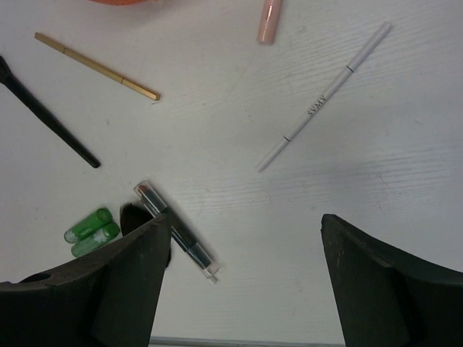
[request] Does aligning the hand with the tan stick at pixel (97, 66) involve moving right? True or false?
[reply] false
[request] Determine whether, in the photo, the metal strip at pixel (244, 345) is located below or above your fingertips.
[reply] below
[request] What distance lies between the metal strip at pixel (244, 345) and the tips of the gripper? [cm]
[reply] 25.2 cm
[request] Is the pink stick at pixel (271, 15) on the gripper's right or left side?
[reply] right
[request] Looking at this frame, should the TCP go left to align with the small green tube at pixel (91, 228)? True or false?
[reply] true
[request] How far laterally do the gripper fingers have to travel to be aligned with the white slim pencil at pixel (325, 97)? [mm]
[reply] right 65 mm
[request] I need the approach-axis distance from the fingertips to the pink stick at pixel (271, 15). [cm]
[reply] 16.7 cm
